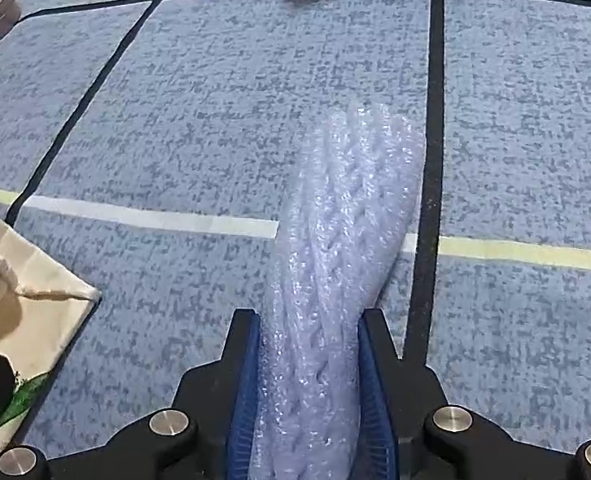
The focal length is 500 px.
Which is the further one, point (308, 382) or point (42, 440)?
point (42, 440)

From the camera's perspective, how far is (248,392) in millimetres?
95

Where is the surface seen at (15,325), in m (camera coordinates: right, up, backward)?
(-0.092, -0.030, -0.146)

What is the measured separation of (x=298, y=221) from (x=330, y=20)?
0.449 ft

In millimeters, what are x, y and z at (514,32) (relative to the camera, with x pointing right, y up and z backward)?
(98, 91, -195)

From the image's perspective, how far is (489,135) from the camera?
164 millimetres

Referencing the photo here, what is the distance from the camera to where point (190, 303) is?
0.491 ft

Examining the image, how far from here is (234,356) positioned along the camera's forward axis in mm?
99

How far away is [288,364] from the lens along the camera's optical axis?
0.352 ft

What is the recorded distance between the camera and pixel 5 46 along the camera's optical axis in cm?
27.3

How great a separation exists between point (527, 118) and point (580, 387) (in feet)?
0.325

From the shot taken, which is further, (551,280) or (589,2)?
(589,2)

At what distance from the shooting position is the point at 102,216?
175 mm

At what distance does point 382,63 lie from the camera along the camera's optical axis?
0.196 m

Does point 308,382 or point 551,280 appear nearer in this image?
point 308,382

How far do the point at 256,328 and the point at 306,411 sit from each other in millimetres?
22

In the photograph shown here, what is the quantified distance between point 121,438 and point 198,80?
17.2 cm
